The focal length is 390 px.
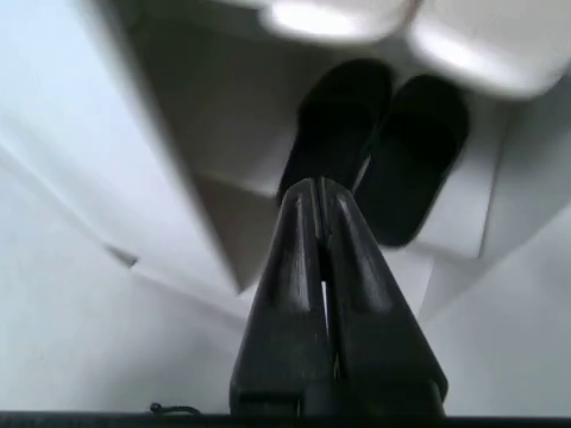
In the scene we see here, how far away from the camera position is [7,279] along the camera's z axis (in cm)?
87.7

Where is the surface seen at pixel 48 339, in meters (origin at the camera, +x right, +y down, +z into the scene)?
(-0.490, 0.260, 0.802)

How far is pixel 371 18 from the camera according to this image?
23.1cm

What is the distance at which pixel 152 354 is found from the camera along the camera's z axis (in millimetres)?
769

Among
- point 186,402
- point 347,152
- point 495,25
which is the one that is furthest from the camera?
point 186,402

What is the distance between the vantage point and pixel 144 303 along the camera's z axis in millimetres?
818

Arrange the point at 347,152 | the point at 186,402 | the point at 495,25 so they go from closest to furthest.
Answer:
the point at 495,25 → the point at 347,152 → the point at 186,402

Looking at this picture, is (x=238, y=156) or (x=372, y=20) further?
(x=238, y=156)

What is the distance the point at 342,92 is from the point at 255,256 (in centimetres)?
32.2

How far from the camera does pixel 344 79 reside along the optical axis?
0.496 meters

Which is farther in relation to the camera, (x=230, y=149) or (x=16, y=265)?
(x=16, y=265)

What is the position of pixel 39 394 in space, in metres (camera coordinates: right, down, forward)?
(-0.478, 0.351, 0.754)

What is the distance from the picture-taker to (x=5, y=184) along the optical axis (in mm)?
1014

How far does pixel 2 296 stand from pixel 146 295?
0.332 m

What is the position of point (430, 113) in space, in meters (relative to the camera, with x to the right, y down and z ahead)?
(0.173, -0.121, 0.462)

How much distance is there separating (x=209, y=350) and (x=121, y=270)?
0.897ft

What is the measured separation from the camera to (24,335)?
80.9cm

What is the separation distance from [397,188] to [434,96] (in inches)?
5.11

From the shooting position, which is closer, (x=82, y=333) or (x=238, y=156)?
(x=238, y=156)

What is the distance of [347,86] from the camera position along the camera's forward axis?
1.611 ft

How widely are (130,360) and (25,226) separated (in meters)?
0.452

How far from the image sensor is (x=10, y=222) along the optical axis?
3.128ft

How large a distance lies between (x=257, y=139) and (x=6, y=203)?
32.51 inches
